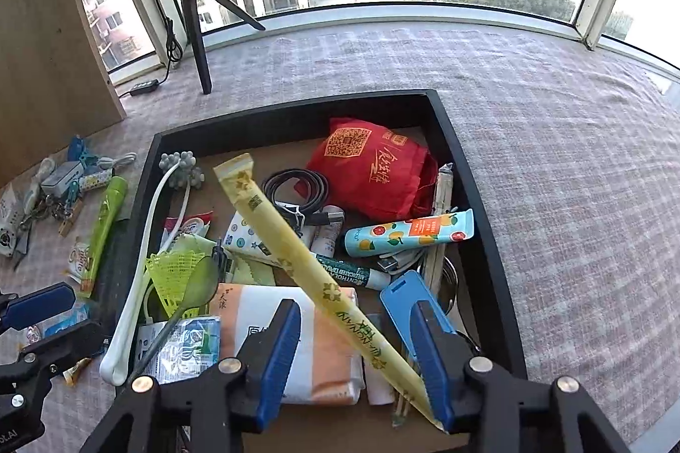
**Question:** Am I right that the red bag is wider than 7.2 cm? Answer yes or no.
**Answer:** yes

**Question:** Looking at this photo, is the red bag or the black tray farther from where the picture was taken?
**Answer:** The black tray is farther.

